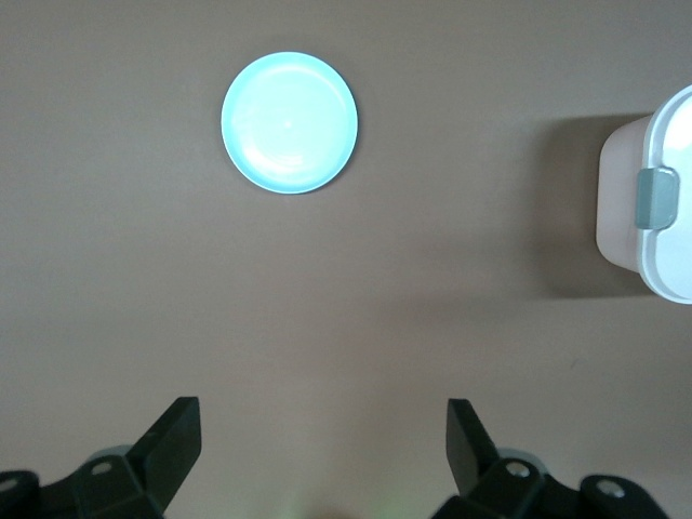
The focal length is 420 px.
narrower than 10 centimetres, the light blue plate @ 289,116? no
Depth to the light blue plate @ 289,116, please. 57.3 centimetres
